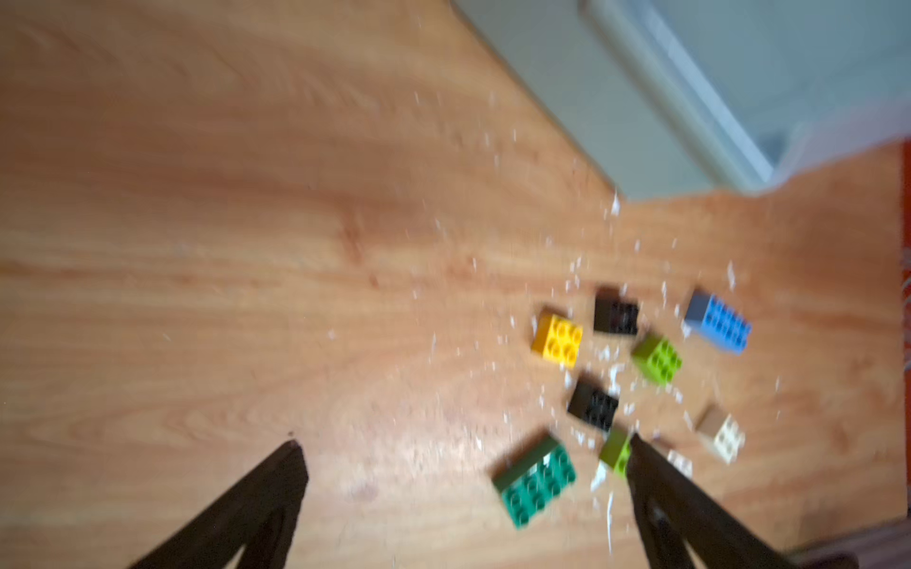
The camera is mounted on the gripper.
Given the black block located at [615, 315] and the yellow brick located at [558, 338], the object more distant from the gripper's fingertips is the black block.
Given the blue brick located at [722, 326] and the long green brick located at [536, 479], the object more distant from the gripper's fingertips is the blue brick.
